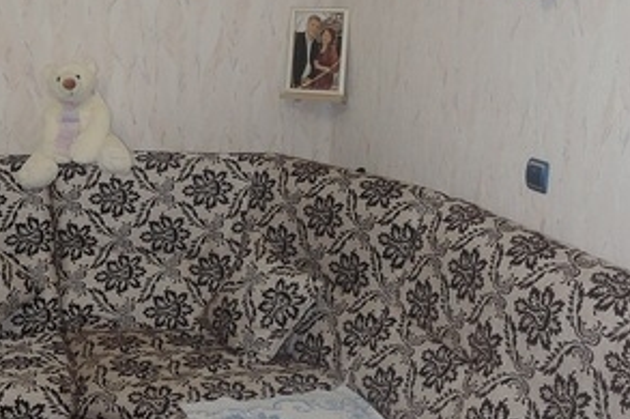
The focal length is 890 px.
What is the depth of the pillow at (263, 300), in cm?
268.0
